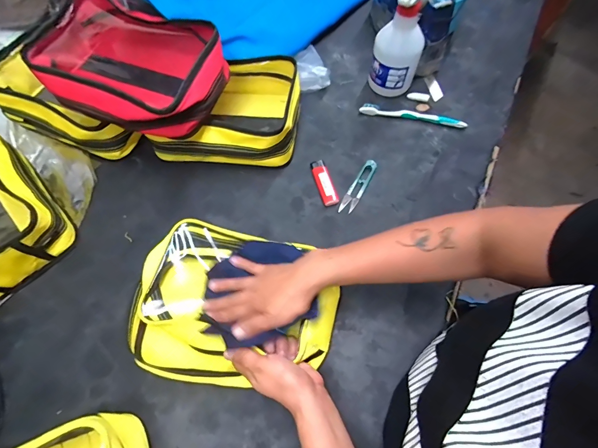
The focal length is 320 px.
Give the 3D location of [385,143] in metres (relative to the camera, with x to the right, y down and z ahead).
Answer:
(0.148, -0.137, 0.539)

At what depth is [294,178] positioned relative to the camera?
52.0 centimetres

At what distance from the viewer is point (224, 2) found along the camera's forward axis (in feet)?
2.210

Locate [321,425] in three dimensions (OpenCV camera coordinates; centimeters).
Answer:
(2.3, 20.3, 31.8)

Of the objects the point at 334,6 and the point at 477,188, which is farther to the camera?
the point at 334,6

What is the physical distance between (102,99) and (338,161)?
350mm

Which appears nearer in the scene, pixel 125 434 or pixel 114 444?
pixel 114 444

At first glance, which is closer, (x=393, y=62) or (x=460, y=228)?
(x=460, y=228)

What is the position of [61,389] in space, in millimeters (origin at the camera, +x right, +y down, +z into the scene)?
(-308, 214, 409)

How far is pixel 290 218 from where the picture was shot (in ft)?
1.624

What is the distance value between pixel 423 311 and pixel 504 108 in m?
0.398

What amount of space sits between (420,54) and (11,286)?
725 mm

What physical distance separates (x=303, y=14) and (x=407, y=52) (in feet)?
1.070

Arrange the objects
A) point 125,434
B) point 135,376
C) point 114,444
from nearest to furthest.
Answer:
point 114,444 → point 125,434 → point 135,376

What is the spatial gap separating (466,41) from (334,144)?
1.195 feet

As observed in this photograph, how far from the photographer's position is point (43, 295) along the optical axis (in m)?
0.458

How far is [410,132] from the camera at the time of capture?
0.547 metres

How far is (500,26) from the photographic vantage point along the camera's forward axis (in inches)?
24.79

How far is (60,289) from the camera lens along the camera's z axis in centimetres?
46.1

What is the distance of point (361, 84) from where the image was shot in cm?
59.6

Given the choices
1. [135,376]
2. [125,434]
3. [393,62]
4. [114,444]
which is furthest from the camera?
[393,62]

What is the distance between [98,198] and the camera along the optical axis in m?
0.536

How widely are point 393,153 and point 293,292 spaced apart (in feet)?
1.002
